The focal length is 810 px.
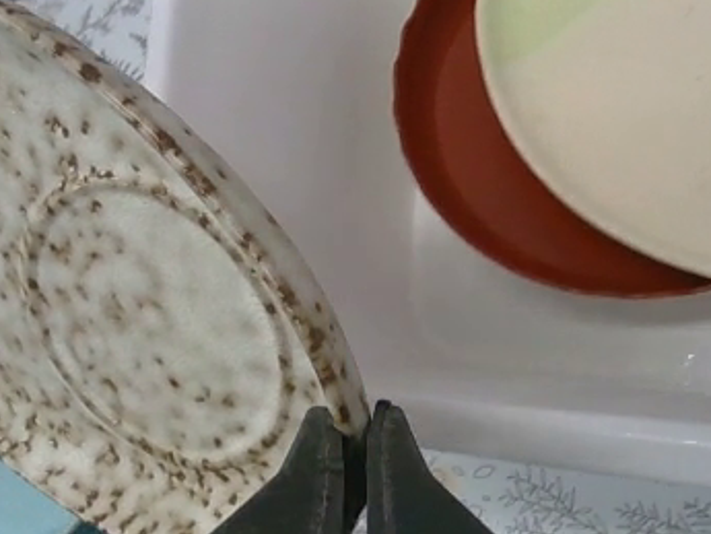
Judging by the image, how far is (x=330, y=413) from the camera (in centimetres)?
13.4

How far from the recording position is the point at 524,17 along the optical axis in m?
0.288

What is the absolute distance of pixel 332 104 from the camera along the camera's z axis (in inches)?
13.15

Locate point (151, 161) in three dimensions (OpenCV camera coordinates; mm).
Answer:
(-36, -18, 145)

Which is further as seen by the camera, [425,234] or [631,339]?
[425,234]

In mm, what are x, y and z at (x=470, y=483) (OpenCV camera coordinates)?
(53, 99, 365)

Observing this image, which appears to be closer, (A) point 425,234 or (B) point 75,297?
(B) point 75,297

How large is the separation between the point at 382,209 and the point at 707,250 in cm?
15.7

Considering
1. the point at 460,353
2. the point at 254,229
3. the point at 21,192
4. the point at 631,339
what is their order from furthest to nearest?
the point at 460,353, the point at 631,339, the point at 21,192, the point at 254,229

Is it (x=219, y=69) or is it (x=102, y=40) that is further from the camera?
(x=102, y=40)

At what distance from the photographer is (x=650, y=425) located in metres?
0.167

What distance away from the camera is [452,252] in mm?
368

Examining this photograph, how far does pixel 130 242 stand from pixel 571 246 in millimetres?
158

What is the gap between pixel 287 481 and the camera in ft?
0.336

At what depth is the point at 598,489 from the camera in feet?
1.092

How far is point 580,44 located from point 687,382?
0.445 feet

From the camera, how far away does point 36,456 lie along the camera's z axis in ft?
0.640

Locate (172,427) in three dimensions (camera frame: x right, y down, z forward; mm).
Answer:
(-40, 35, 174)

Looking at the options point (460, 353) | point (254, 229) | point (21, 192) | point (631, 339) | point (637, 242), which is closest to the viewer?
point (254, 229)

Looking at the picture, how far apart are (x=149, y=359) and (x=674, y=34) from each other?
204 millimetres

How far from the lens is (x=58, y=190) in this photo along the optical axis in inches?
6.34

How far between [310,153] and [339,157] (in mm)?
20

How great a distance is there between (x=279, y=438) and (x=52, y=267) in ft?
0.200
